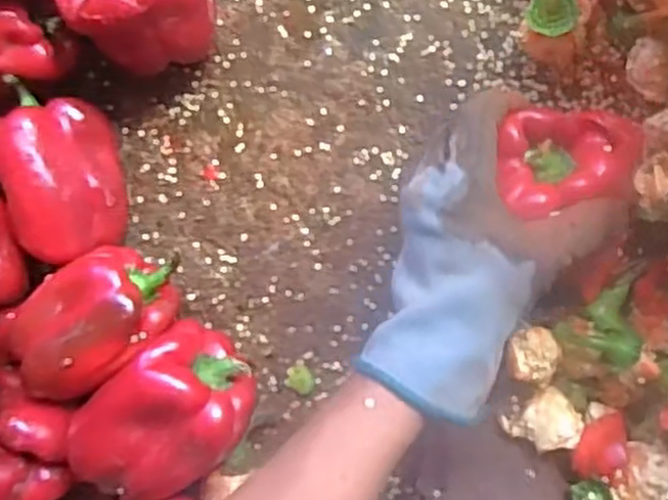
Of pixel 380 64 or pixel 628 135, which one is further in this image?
pixel 380 64

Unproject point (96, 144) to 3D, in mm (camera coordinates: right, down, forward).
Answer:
(-135, -64, 469)

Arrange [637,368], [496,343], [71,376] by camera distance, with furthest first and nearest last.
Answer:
1. [71,376]
2. [637,368]
3. [496,343]

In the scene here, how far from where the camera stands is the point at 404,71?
17.58 inches

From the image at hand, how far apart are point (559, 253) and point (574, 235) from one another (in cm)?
1.1

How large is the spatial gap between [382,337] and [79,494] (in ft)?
0.918

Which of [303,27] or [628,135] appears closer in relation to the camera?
[628,135]

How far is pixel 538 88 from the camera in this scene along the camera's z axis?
1.385 feet

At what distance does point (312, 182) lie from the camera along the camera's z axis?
47.4 centimetres

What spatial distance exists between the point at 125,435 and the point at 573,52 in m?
0.315

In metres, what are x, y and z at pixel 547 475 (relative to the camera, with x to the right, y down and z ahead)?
(0.117, 0.122, 0.411)

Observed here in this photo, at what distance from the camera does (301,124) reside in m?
0.469

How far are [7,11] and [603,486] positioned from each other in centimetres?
40.1

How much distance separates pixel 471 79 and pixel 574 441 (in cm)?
21.1

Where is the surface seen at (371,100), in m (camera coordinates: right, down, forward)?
(0.024, -0.091, 0.456)

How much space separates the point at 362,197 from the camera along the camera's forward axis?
0.467 meters

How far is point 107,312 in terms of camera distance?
44.1 centimetres

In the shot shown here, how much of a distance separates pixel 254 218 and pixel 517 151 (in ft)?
0.624

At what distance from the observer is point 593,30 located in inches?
15.63

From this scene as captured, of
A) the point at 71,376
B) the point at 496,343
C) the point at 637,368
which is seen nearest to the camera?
the point at 496,343

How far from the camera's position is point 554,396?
1.341ft

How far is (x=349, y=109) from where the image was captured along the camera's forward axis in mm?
461

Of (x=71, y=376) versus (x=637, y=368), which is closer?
(x=637, y=368)
